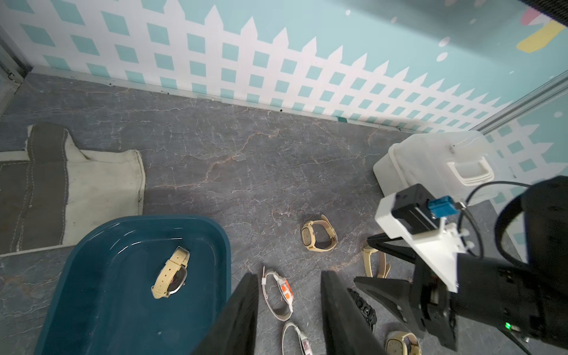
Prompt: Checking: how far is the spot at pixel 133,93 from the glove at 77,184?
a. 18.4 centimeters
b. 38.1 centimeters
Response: a.

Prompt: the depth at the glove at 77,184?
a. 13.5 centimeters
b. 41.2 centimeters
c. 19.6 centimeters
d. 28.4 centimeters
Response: d.

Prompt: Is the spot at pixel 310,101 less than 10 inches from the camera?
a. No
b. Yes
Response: a.

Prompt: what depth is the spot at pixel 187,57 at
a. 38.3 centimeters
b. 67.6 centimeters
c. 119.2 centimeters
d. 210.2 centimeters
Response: a.

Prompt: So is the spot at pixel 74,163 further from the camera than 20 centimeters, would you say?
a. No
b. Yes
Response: b.

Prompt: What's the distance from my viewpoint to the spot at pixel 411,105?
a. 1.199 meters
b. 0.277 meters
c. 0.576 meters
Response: c.

